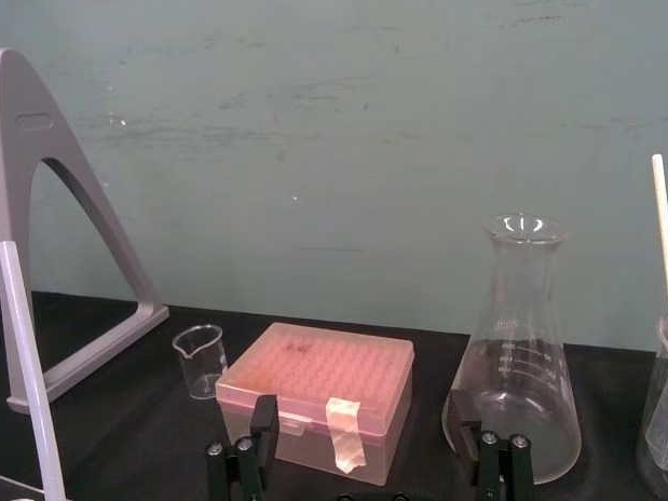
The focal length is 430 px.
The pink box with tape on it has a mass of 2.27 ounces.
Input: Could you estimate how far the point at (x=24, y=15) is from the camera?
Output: roughly 73.8 cm
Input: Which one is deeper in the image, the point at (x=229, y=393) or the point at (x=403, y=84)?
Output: the point at (x=403, y=84)
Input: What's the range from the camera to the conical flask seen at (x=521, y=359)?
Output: roughly 23.3 cm
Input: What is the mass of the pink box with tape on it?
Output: The pink box has a mass of 2.27 ounces.
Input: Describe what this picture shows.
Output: A pink pipette tip box, a small glass beaker and a conical flask sit on a black surface in front of a scuffed grey-green wall, with a grey frame on the left, part of another clear container on the right and dark gripper parts at the bottom.
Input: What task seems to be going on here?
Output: Handling labware, perhaps with two grippers
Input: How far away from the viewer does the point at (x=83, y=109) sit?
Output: roughly 77.3 cm
